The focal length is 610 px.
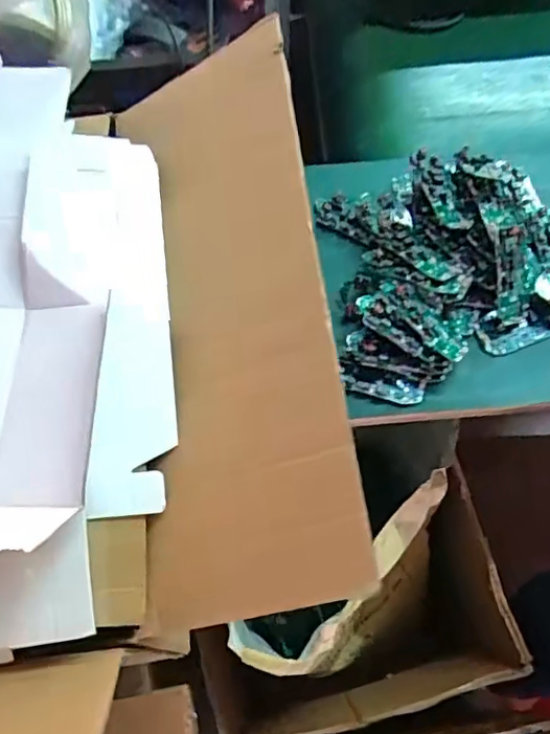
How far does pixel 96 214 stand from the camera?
0.488 m

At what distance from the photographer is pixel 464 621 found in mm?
837

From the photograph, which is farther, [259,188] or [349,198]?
[349,198]

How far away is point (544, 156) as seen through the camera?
719 mm

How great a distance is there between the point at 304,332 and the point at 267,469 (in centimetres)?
10.1

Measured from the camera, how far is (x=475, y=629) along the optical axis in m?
0.832

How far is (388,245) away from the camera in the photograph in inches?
24.16

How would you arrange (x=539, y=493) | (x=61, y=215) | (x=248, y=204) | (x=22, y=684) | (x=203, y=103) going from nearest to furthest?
(x=22, y=684) → (x=61, y=215) → (x=248, y=204) → (x=203, y=103) → (x=539, y=493)

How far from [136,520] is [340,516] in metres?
0.152

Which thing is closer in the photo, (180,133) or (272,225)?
(272,225)

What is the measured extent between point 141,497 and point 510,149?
0.580 metres

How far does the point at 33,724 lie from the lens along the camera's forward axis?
348 millimetres

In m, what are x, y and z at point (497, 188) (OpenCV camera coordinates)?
(0.221, -0.168, 0.630)

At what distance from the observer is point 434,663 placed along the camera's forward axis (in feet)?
2.714

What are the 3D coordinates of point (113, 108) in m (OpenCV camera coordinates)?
(-0.155, -0.242, 0.646)

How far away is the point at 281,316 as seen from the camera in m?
0.461

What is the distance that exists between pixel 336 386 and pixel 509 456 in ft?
2.072

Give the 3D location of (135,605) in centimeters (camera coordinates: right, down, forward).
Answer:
(-9.7, 16.8, 40.2)

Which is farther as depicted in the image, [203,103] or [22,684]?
[203,103]

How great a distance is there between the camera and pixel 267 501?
0.394 meters

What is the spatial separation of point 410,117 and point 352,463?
1.692 feet

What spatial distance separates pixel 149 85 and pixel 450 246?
33.4 cm

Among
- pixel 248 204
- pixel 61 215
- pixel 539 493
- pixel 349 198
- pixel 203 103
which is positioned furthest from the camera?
pixel 539 493
